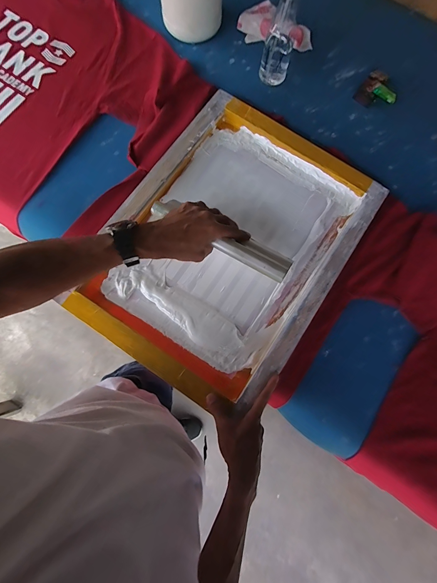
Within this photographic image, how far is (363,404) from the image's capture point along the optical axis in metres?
0.549

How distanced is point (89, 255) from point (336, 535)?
5.330ft

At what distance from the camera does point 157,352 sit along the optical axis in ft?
1.739

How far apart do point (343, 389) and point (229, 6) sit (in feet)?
3.287

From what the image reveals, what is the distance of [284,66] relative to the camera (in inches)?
26.58

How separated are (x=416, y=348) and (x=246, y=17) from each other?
3.021 feet

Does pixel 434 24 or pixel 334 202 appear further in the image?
pixel 434 24

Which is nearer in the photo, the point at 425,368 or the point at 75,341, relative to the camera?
the point at 425,368

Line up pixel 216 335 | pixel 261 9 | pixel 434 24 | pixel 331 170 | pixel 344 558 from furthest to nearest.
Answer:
pixel 344 558
pixel 434 24
pixel 261 9
pixel 331 170
pixel 216 335

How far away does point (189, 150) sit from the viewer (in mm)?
631

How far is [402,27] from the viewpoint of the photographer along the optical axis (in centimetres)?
77.6

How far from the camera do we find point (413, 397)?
1.830 ft

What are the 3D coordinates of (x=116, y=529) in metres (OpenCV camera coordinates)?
(-0.078, 0.183, 0.213)

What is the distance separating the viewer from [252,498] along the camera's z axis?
419 millimetres

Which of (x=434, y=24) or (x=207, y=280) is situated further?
(x=434, y=24)

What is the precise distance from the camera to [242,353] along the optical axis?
1.835 ft

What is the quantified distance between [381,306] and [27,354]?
62.45 inches

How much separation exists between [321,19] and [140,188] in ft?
2.292

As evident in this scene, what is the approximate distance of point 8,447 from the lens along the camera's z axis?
0.689 ft

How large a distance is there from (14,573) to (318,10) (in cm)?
116.8

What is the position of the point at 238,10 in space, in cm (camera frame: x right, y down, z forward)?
(5.3, -75.9, 74.9)

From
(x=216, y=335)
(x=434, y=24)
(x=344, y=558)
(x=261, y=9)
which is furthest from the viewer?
(x=344, y=558)

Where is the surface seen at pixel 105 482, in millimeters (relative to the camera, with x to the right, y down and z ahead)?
(-97, 163, 237)
